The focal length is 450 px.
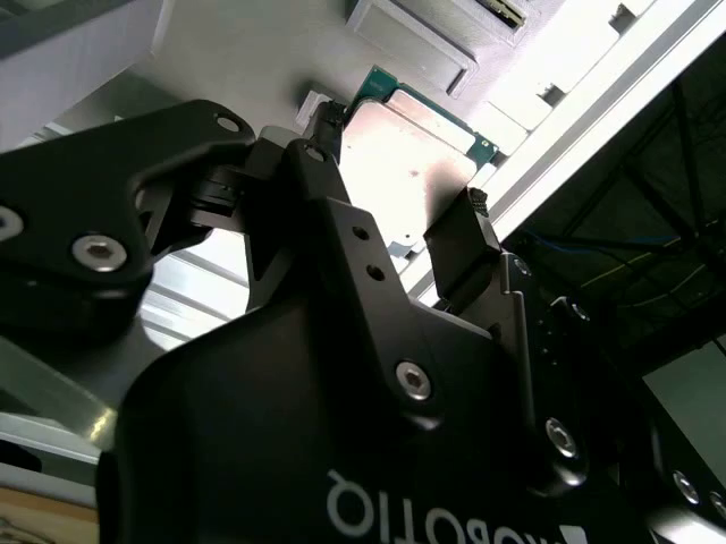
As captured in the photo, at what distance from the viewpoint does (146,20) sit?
181 mm

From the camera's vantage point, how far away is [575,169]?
0.24 meters

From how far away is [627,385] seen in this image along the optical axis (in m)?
0.10

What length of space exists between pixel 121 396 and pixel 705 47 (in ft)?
0.86

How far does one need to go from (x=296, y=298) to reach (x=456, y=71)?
161mm

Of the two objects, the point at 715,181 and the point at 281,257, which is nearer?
the point at 281,257

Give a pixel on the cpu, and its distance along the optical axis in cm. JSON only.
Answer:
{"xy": [414, 153], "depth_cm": 14.8}

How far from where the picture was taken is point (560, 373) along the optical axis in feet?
0.30

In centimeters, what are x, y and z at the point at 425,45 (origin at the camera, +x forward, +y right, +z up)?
(19.6, 2.9, 9.8)

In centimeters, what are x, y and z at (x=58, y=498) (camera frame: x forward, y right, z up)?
(87.0, -59.2, -44.6)

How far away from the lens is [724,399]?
1090 millimetres

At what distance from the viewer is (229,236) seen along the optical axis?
11.23 inches

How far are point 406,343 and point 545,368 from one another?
0.04m

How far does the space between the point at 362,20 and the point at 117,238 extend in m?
0.17

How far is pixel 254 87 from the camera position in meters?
0.21

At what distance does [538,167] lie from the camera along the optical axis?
0.24 metres

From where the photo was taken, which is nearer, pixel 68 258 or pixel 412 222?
pixel 68 258

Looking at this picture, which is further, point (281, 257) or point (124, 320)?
point (281, 257)
